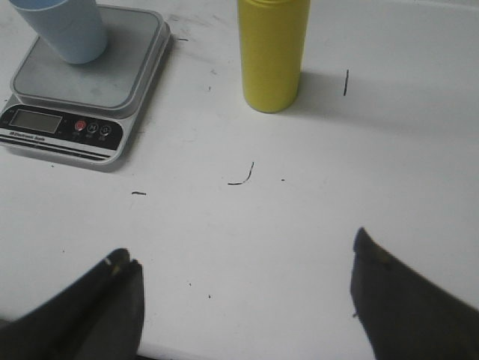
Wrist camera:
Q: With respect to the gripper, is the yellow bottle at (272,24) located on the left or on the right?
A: right
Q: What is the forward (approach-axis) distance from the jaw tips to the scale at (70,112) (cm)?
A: Something like 29.7 centimetres.
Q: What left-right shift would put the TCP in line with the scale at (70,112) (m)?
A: 0.184 metres to the left, more or less.
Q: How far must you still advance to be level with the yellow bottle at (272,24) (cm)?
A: Around 22.4 centimetres forward.
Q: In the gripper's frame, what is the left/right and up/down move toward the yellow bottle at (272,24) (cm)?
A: Move 2.3 centimetres to the right and 7.7 centimetres up.
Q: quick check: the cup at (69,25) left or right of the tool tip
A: It's left for the cup at (69,25).
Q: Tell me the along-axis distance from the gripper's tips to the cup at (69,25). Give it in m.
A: Roughly 0.279 metres.
